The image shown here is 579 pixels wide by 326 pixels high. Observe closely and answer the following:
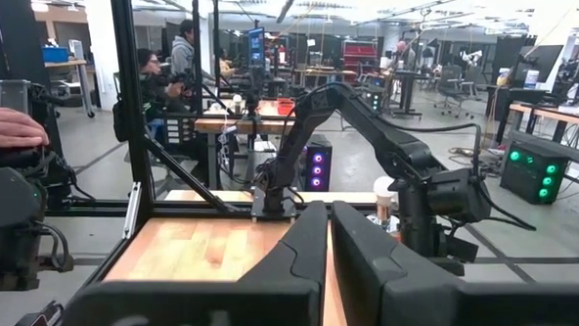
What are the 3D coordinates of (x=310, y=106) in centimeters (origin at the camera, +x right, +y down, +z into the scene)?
(4.4, -12.0, 67.0)

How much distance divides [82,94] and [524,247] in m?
6.243

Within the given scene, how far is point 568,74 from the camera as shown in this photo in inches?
129.53

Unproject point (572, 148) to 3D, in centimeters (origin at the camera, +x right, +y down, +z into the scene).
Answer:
(280.7, -14.4, 309.6)

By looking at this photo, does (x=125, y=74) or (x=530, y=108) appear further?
(x=530, y=108)

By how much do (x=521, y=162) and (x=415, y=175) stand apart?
3.607 metres

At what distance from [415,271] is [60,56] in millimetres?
6027

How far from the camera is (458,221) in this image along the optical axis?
0.500m

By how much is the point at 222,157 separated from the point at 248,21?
3.008m

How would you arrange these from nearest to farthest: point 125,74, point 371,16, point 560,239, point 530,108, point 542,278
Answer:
point 125,74 → point 542,278 → point 560,239 → point 530,108 → point 371,16

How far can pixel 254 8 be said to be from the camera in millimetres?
4530

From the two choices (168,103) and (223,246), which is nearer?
(223,246)

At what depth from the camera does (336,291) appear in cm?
64.5

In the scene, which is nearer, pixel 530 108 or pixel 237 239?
pixel 237 239

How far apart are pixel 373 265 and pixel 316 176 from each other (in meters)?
3.143

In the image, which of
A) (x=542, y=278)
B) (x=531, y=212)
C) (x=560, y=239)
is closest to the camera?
(x=542, y=278)

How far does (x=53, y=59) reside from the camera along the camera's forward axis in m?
4.655

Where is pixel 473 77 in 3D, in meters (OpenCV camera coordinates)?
(3.056, -1.410, 5.197)

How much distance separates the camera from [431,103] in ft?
18.016

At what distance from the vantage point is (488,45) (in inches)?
199.17

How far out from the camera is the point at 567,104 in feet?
10.814

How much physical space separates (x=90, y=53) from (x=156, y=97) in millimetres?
4036

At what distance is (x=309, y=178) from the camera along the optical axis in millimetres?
3204
